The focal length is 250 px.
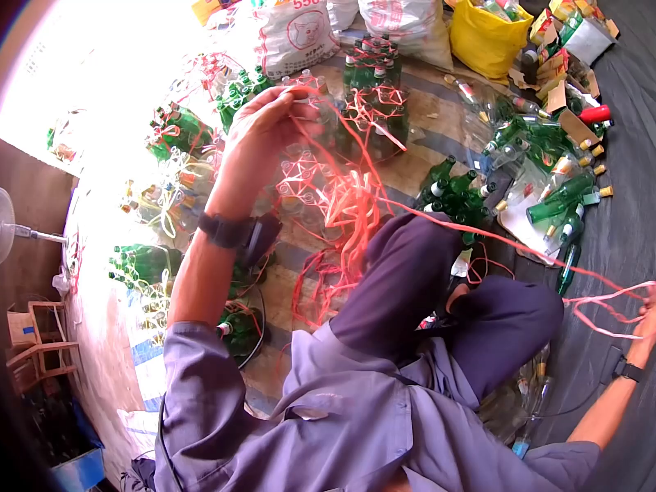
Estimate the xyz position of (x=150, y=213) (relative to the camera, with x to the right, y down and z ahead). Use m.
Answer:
(-0.724, -0.129, 0.833)

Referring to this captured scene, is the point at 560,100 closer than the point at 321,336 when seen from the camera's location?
No

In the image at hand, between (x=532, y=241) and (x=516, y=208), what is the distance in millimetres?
145

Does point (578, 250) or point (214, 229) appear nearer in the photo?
point (214, 229)

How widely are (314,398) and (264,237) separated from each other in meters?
0.212

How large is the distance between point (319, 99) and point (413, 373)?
0.786 meters

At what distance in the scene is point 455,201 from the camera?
672 mm

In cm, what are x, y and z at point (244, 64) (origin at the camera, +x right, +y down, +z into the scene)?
(-41.5, -81.6, 89.2)

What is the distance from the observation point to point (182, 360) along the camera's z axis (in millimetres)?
237

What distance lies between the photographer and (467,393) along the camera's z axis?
367 millimetres

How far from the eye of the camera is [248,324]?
2.465 ft

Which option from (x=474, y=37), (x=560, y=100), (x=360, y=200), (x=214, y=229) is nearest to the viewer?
(x=214, y=229)

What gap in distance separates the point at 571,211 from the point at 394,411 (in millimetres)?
1000

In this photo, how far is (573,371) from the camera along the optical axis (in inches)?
18.35

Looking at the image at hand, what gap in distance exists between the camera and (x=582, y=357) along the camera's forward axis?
0.463m

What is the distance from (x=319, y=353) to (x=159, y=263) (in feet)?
2.398

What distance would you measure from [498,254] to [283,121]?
824mm

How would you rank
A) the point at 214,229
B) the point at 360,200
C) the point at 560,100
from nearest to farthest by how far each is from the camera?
the point at 214,229, the point at 360,200, the point at 560,100

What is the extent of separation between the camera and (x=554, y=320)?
32.2 centimetres

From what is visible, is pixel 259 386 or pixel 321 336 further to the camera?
pixel 259 386

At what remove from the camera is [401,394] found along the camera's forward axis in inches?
12.43

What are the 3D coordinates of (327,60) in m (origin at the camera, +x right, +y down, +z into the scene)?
(-0.036, -0.898, 0.990)

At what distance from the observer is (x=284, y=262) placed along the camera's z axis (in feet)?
2.925
